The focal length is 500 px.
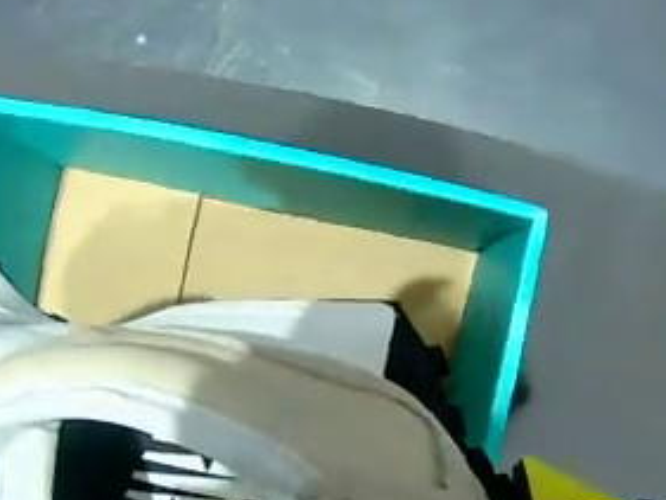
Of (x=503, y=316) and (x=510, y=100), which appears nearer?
(x=503, y=316)

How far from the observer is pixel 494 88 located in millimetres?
1109

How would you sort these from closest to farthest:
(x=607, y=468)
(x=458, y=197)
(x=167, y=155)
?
(x=458, y=197)
(x=167, y=155)
(x=607, y=468)

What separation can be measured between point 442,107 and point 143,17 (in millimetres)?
846

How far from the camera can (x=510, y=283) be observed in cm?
23.3

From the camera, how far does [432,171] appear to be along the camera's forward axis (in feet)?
1.195

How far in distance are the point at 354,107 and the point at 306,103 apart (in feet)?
0.123

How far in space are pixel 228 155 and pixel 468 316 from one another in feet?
0.626

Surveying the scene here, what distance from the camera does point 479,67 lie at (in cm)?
111.5

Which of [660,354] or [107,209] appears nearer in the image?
[660,354]

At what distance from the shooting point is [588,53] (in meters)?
1.090

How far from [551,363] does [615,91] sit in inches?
40.67

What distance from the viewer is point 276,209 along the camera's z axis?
35.7 centimetres

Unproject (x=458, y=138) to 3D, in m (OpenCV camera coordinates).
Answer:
(0.091, -0.085, 0.364)

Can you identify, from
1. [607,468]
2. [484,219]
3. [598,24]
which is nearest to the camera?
[484,219]

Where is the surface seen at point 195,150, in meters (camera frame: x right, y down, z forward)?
(-0.073, -0.050, 0.251)

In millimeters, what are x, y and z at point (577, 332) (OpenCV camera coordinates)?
(182, 63, 343)

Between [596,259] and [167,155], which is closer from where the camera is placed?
[167,155]

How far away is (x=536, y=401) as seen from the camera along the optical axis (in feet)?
1.124

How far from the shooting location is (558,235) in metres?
0.350

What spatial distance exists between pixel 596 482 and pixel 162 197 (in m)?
0.411

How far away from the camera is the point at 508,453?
34.2 cm

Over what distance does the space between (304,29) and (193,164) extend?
1.002 metres
